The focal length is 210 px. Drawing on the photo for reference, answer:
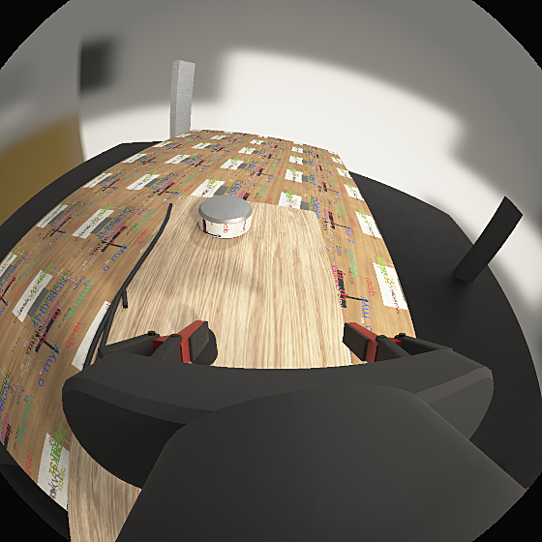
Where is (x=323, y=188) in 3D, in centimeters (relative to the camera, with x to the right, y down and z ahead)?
(14.1, -22.2, 52.2)

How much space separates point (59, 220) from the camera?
28.0 cm

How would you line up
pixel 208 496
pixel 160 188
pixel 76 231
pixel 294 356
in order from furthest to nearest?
pixel 160 188 > pixel 76 231 > pixel 294 356 > pixel 208 496

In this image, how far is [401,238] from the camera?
2342mm

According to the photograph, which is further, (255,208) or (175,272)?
(255,208)

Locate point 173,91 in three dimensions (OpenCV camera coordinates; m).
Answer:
(-0.720, -1.330, 1.032)

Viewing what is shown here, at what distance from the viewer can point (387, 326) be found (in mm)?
245

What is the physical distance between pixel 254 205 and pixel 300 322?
253mm

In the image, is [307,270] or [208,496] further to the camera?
[307,270]

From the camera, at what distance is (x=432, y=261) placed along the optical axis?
214.4 centimetres

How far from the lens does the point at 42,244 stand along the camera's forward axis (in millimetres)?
228

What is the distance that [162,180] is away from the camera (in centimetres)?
42.6

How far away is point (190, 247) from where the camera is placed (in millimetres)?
285

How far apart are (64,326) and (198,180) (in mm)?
406

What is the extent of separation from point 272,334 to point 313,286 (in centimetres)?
9.2

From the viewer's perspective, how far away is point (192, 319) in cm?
21.1

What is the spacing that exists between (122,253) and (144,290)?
0.292 ft
